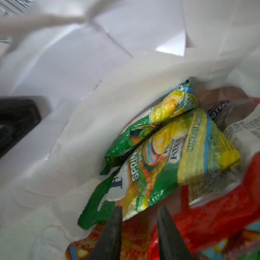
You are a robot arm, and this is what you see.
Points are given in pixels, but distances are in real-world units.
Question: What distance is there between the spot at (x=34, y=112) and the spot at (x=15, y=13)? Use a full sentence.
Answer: From the spot at (x=34, y=112) to the spot at (x=15, y=13) it is 730 mm.

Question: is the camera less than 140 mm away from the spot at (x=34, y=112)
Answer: yes

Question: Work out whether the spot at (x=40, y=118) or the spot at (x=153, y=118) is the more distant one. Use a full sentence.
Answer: Between the spot at (x=153, y=118) and the spot at (x=40, y=118), the one that lies farther from the camera is the spot at (x=153, y=118).

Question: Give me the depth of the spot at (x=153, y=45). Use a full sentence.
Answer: Seen from the camera, the spot at (x=153, y=45) lies at a depth of 71 mm.

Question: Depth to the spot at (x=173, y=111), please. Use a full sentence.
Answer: The spot at (x=173, y=111) appears at a camera distance of 155 mm.

